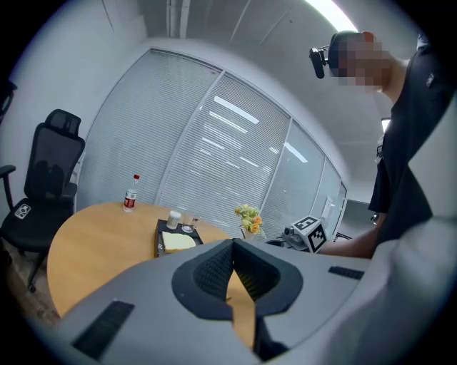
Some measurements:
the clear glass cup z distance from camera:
19 inches
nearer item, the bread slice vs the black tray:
The bread slice
